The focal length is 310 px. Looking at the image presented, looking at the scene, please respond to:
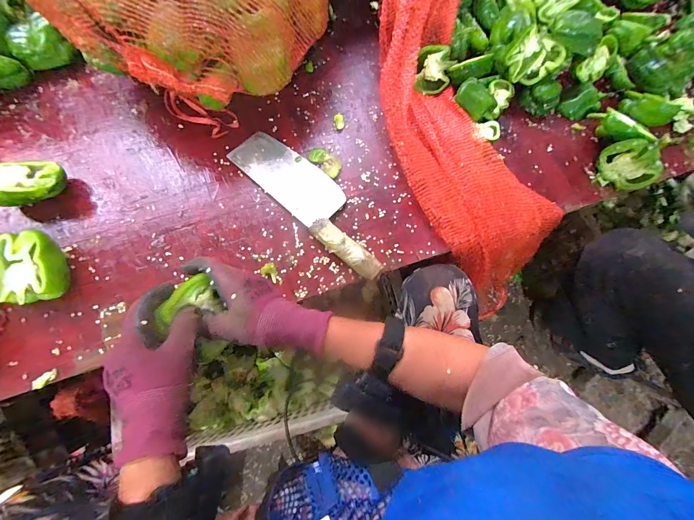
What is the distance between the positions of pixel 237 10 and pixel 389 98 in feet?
0.81

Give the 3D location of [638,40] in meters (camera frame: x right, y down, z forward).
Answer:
(0.506, -0.381, 0.541)

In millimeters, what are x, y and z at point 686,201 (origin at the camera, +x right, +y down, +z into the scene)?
(534, -92, 490)

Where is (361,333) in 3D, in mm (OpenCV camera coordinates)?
(15, 78, 332)

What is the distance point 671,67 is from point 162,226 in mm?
865

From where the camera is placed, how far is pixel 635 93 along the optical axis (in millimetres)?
525

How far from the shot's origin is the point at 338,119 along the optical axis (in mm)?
555

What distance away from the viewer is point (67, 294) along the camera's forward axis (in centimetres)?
46.3

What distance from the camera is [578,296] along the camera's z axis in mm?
662

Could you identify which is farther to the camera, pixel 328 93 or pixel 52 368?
pixel 328 93

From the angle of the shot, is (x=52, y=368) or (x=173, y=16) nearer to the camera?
(x=173, y=16)

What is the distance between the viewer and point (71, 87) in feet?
1.89

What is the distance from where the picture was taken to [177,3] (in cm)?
37.8

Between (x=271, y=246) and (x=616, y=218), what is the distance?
2.256 feet

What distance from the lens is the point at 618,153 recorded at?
0.49 metres

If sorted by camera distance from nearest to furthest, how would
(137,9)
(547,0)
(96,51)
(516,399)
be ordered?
(516,399) → (137,9) → (96,51) → (547,0)

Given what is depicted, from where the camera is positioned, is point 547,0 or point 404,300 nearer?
point 404,300

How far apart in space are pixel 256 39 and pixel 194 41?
79 millimetres

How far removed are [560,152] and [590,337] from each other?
406 mm

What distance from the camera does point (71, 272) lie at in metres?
0.47

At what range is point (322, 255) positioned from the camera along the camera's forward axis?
1.604ft

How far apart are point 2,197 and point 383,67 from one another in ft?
2.01

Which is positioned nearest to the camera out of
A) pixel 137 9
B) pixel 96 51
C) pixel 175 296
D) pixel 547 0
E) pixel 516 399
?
pixel 516 399
